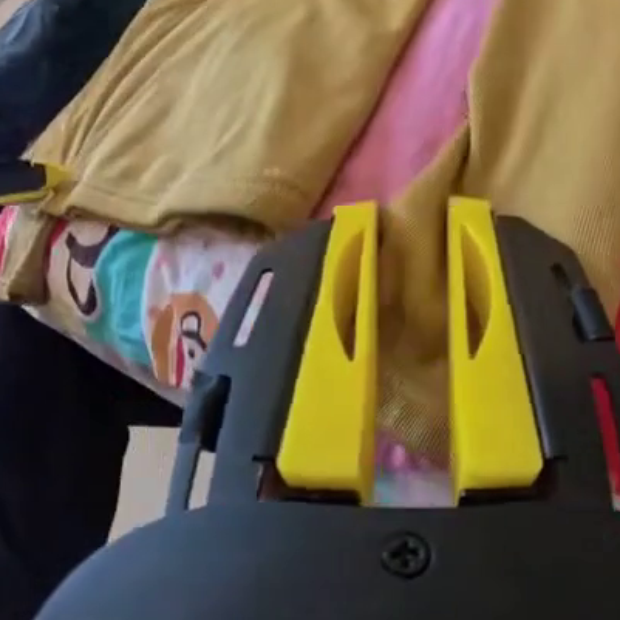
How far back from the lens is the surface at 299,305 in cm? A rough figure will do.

The surface at 299,305 sits 9cm from the camera.

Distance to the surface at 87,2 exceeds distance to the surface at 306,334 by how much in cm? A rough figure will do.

The surface at 87,2 is more remote from the camera than the surface at 306,334 by 41cm.

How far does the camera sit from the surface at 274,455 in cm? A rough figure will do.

The surface at 274,455 sits 7cm from the camera.

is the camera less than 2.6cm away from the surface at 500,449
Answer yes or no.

no

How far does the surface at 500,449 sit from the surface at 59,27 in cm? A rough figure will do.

Between the surface at 59,27 and the surface at 500,449, the distance is 70cm.

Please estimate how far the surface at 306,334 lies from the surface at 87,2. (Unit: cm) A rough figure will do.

In the real scene, the surface at 306,334 and the surface at 87,2 are separated by 69cm, point to point.

